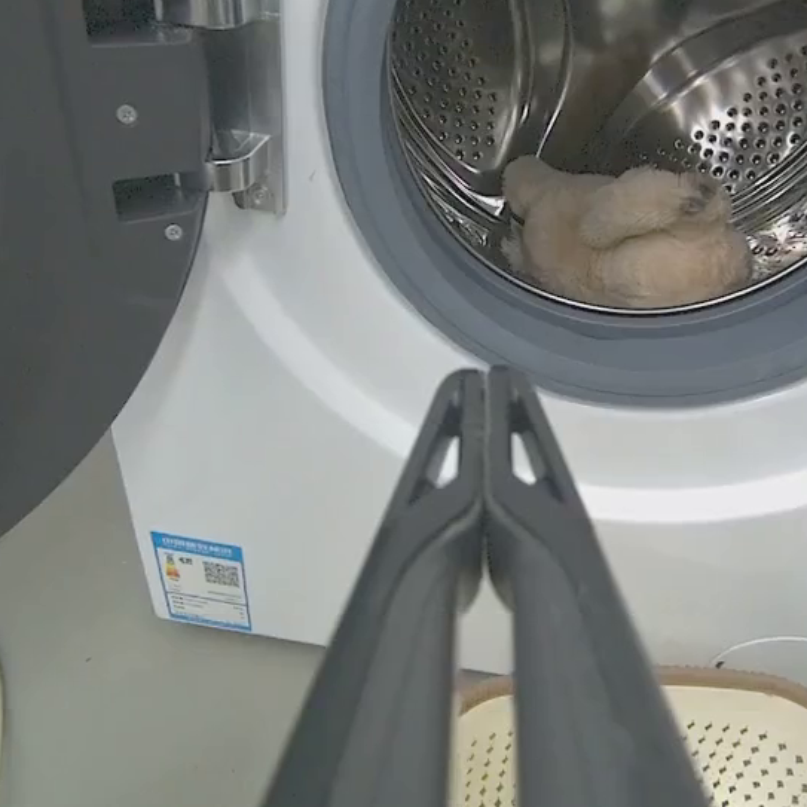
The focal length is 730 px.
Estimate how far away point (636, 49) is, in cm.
69.4
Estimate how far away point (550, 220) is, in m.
0.642
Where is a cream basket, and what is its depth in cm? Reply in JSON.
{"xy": [795, 775], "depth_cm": 49.5}
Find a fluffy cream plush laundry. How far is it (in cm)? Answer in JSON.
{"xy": [630, 242], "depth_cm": 56.6}
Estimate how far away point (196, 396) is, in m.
0.448
